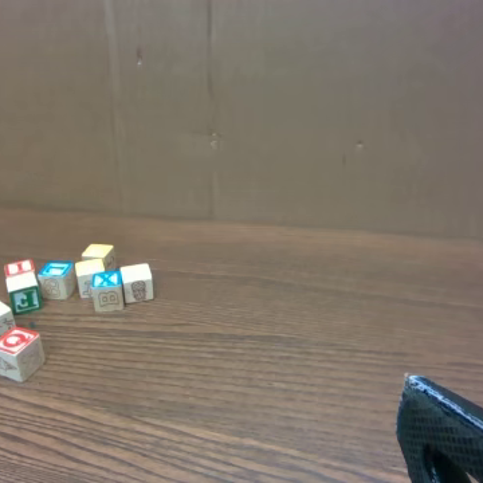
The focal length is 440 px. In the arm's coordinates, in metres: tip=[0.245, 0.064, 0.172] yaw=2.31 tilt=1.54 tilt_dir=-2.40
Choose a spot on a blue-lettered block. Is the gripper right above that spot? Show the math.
Blue-lettered block: pixel (106, 287)
Spot straight below the gripper: below the image
Offset right in the image ≈ -0.088 m
Offset up in the image ≈ 0.302 m
Image right, in the arm's axes = (cos(yaw), sin(yaw)) = (cos(2.31), sin(2.31)) = (-0.674, 0.739)
Image up, in the arm's axes = (-sin(yaw), cos(yaw)) = (-0.739, -0.674)
Move = offset right × image right + offset up × image up = -0.088 × (-0.674, 0.739) + 0.302 × (-0.739, -0.674) = (-0.164, -0.269) m
Goal = tip + move = (0.245, 0.064) + (-0.164, -0.269) = (0.081, -0.205) m
Length of the move = √((-0.164)² + (-0.269)²) = 0.315 m
Lined up (within 0.02 m)? 0.315 ≥ 0.02, so no
